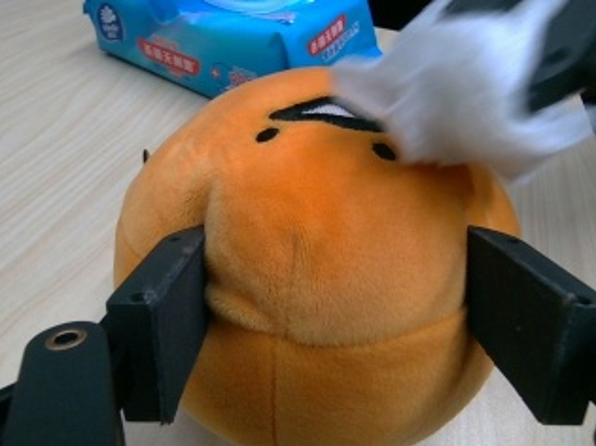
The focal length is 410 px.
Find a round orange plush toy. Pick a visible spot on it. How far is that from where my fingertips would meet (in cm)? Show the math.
Where the fingertips would meet: at (335, 254), depth ≈ 11.4 cm
Round orange plush toy: at (343, 363), depth ≈ 7.7 cm
Forward = object depth - fingertip depth = 7.7 - 11.4 = -3.7 cm
Right of the fingertips ≈ -0.2 cm
Down from the fingertips ≈ 1.8 cm
Distance = √(forward² + right² + down²) = √((-3.7)² + (-0.2)² + 1.8²) = 4.1 cm
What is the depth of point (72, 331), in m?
0.062
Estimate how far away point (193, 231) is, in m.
0.089
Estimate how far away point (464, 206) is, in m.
0.092
